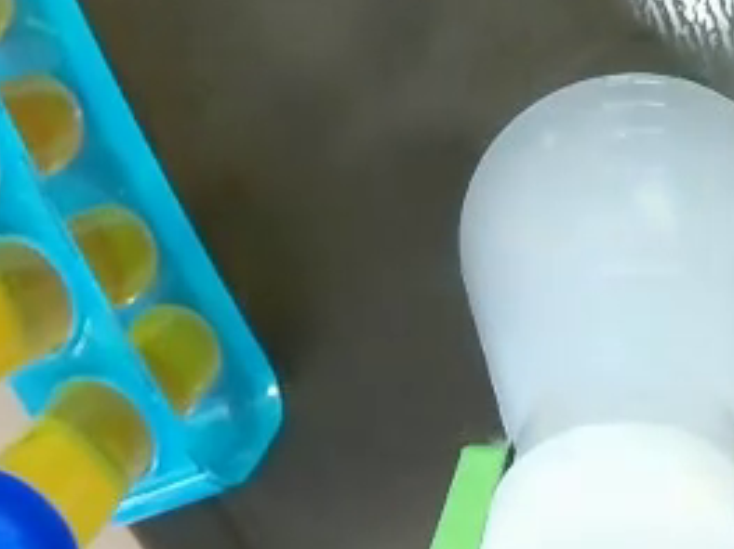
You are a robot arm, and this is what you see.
<question>which is nearer, point x=693, y=530 or point x=690, y=327
[A] point x=693, y=530
[B] point x=690, y=327</question>
<answer>A</answer>
<question>Report the depth value at point x=20, y=503.
[A] 172.7 cm
[B] 40.3 cm
[C] 19.5 cm
[D] 83.5 cm</question>
<answer>C</answer>
<question>From where this photo was taken, how far away is point x=696, y=243?
[A] 5.9 cm
[B] 17.4 cm
[C] 10.1 cm
[D] 3.4 cm</question>
<answer>B</answer>
<question>distance camera point x=90, y=530
[A] 5.0 cm
[B] 21.3 cm
[C] 10.3 cm
[D] 44.2 cm</question>
<answer>B</answer>
<question>How far does the camera sit from point x=579, y=268?
[A] 17.2 cm
[B] 8.1 cm
[C] 36.3 cm
[D] 3.8 cm</question>
<answer>A</answer>
